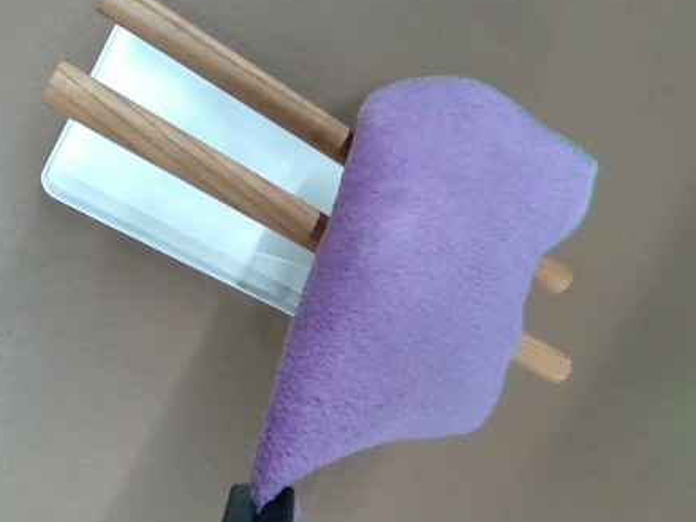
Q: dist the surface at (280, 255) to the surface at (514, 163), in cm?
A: Just about 17.1 centimetres.
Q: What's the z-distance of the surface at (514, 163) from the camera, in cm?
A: Roughly 20.3 centimetres.
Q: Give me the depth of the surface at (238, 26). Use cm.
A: That's 33.3 centimetres.
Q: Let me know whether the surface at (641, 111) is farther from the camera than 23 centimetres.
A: yes
